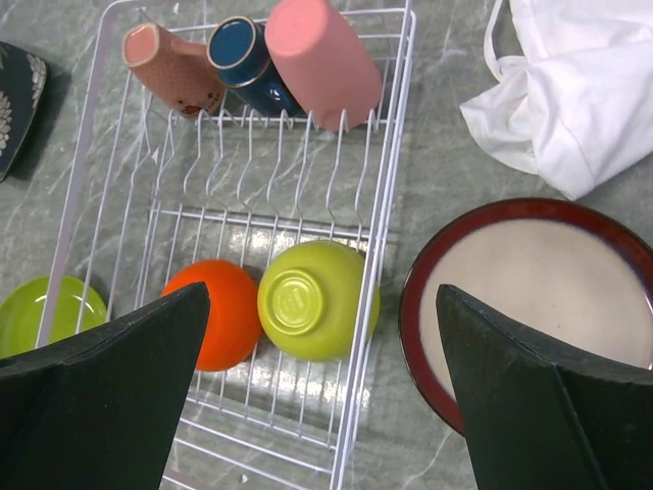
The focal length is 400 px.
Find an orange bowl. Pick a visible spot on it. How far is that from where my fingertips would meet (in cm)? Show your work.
Where the fingertips would meet: at (319, 292), depth: about 14.9 cm
Orange bowl: at (235, 329), depth: about 36.7 cm
Forward = object depth - fingertip depth = 36.7 - 14.9 = 21.8 cm
Right of the fingertips: about -8.5 cm
Down from the fingertips: about 6.1 cm
Straight-line distance = sqrt(forward^2 + right^2 + down^2) = sqrt(21.8^2 + (-8.5)^2 + 6.1^2) = 24.2 cm
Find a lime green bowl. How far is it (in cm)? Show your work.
Position in the image: (309, 290)
Edge pixels: (299, 357), (317, 241)
Apparent size = sqrt((317 - 299)^2 + (357 - 241)^2) = 117 px
Real size: about 9.8 cm
Depth = focal length * real size / apparent size = 400 * 9.8 / 117 = 33.5 cm
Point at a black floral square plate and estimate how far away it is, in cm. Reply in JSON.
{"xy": [23, 70], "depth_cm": 59.4}
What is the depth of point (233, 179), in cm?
45.4
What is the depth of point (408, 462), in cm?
35.2
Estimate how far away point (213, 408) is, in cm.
42.9
